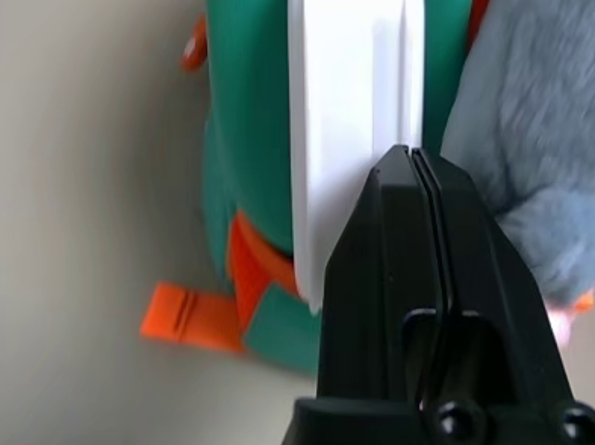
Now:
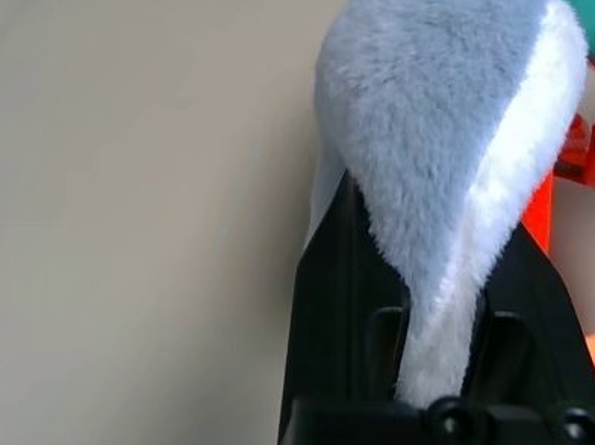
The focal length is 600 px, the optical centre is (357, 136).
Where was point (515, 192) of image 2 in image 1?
moved
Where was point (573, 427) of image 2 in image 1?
on the gripper
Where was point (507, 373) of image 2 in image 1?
on the gripper
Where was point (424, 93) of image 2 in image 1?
moved
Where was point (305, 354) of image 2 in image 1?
on the gripper
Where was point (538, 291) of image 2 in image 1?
on the gripper
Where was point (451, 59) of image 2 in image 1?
moved
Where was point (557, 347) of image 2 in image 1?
on the gripper
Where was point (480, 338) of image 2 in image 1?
on the gripper
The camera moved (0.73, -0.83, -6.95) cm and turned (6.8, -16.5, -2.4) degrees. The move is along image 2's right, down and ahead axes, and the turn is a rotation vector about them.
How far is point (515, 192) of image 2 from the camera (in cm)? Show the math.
Same point in image 1: it moved, so can't triangulate
Depth ≈ 9.1 cm
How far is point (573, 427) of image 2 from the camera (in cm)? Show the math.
Same point in image 1: it moves with the camera, so can't triangulate
Depth ≈ 6.2 cm
